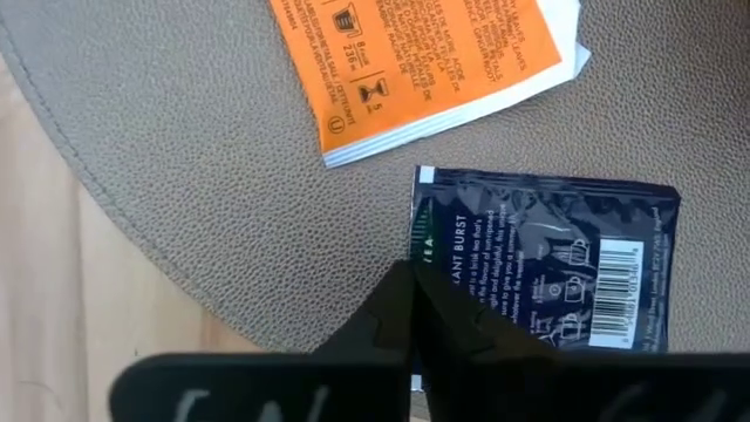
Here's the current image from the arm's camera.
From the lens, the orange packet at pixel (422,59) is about 103 millimeters away.
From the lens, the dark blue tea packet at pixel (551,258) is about 107 millimeters away.
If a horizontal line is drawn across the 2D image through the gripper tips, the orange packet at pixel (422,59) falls above it.
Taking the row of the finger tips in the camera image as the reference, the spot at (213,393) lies below it.
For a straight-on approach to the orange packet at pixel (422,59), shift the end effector 2 millimeters right and 60 millimeters up.
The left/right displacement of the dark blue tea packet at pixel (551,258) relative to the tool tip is 39 millimeters right.
